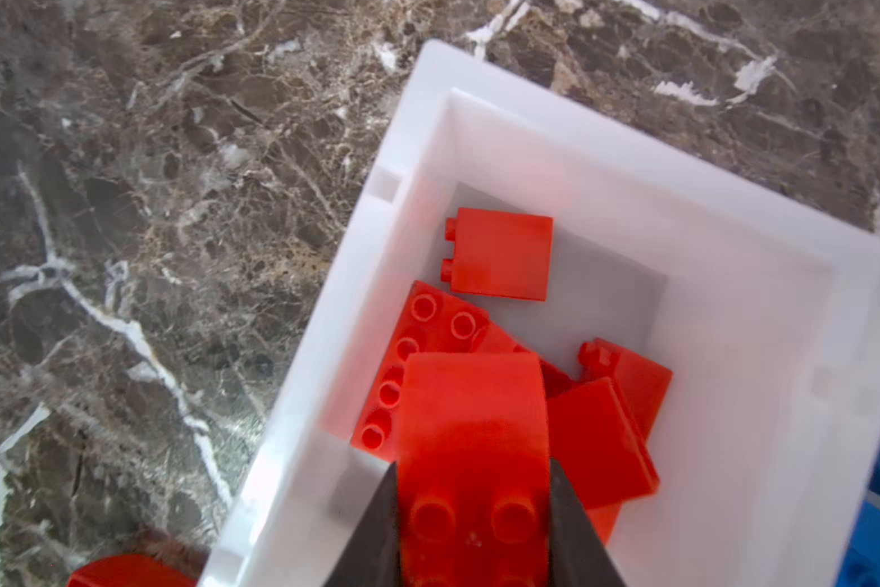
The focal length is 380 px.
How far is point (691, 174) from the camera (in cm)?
8.9
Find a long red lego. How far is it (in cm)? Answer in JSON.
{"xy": [474, 426], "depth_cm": 7.3}
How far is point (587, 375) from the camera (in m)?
0.15
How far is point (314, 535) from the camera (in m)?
0.15
